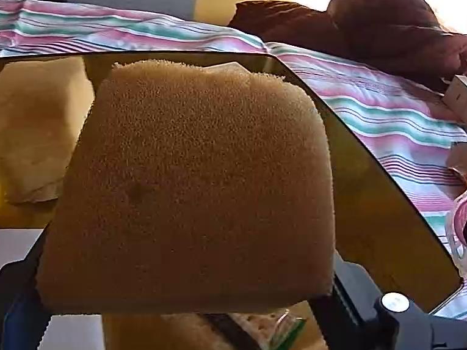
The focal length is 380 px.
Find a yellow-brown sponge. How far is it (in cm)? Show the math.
Position in the image: (198, 194)
Edge pixels: (63, 187), (331, 187)
Size in the image = 331 - 63 = 268 px
Physical size ≈ 6.5 cm
Distance = focal length × physical size / size in the image = 380 × 6.5 / 268 = 9.2 cm
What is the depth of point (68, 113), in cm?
18.4
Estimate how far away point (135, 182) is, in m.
0.086
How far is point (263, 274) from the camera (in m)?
0.076
